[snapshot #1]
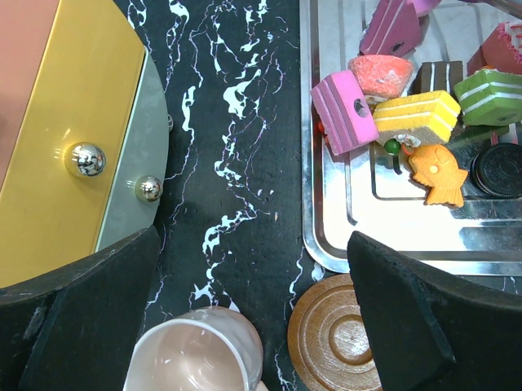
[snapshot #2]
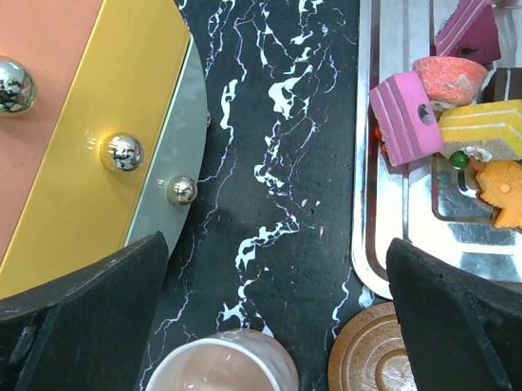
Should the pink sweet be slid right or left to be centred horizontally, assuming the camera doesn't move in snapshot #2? left
